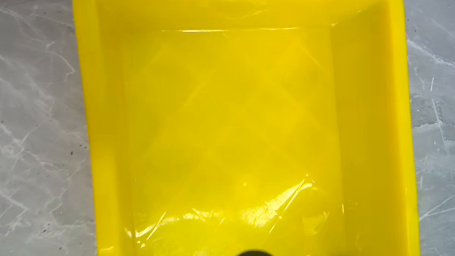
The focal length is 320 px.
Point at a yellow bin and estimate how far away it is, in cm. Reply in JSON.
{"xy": [245, 67], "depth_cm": 24.4}
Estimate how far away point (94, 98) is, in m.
0.159
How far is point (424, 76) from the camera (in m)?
0.293
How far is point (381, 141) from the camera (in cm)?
21.4
